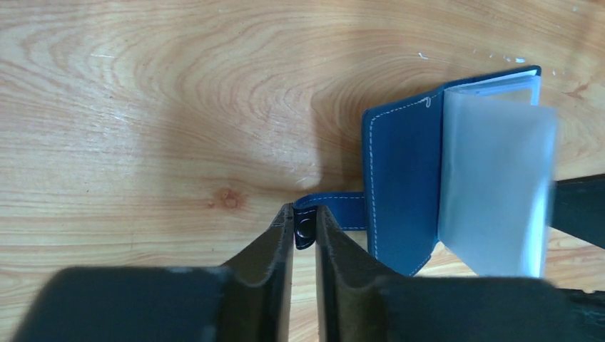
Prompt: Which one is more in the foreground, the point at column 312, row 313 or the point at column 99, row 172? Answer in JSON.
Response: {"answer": "point at column 99, row 172"}

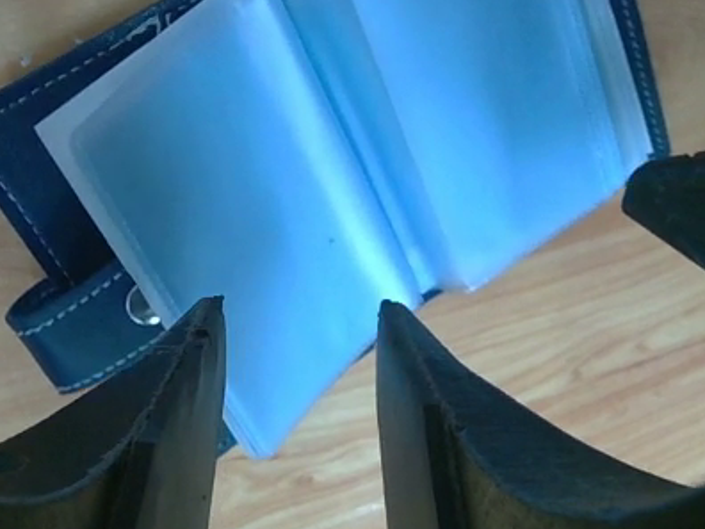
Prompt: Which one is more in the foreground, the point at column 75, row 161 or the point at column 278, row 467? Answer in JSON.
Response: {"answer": "point at column 75, row 161"}

